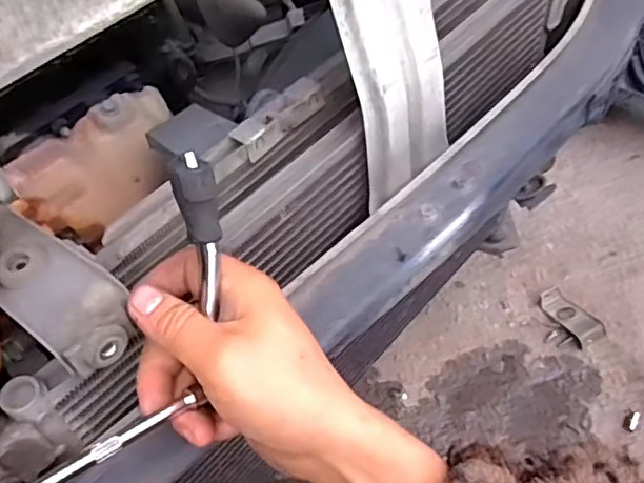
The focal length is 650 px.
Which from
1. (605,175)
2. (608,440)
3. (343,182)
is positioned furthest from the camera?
(605,175)

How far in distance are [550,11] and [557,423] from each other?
593 mm

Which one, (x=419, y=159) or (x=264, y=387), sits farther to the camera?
(x=419, y=159)

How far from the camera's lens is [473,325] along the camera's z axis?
1030mm

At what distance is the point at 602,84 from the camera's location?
0.566 metres

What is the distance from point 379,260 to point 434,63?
13.5cm

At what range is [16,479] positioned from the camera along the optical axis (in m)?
0.322

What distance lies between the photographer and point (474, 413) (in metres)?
0.942

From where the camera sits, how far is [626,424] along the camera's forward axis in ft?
2.984

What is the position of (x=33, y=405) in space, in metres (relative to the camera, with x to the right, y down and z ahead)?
(-0.141, 0.080, 0.310)

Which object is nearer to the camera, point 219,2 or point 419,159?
point 419,159

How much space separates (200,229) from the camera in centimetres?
31.1

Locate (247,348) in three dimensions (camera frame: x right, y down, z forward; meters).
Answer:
(-0.033, 0.048, 0.286)

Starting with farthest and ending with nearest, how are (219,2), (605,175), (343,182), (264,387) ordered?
(605,175) → (219,2) → (343,182) → (264,387)

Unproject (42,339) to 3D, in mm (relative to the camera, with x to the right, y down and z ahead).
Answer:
(-131, 46, 299)

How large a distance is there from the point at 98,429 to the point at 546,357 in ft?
2.577

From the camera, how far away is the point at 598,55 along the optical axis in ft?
1.837

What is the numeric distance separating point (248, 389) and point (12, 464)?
138 mm

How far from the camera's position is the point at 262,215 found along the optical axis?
1.297ft

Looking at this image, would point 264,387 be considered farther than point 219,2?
No

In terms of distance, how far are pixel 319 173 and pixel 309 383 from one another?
0.176 metres

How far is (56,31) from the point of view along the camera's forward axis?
0.255 meters

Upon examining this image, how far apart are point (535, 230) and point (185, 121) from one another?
82.7 cm
